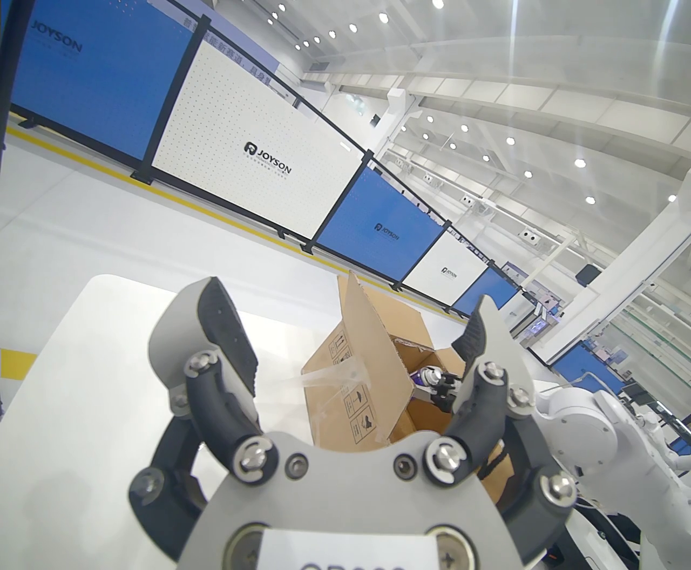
the spot at (x=520, y=49) depth = 6.60 m
the spot at (x=544, y=147) depth value = 7.60 m
distance between the spot at (x=139, y=215) and the spot at (x=253, y=222) = 1.06 m
which farther the spot at (x=351, y=413) vs the spot at (x=139, y=215) = the spot at (x=139, y=215)
